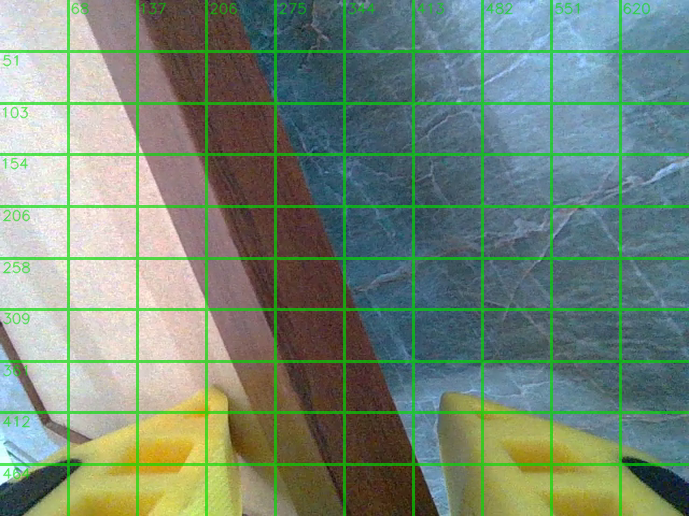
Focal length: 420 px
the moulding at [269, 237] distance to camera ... 7.1cm.
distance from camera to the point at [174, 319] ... 9.9cm.
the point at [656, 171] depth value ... 7.5cm.
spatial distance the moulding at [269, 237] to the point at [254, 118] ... 2.1cm.
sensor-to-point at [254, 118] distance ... 7.3cm.
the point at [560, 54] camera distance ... 7.8cm.
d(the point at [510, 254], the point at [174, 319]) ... 7.9cm.
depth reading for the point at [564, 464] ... 7.0cm.
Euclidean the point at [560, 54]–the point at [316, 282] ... 6.2cm.
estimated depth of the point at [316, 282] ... 7.5cm.
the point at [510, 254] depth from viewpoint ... 9.5cm.
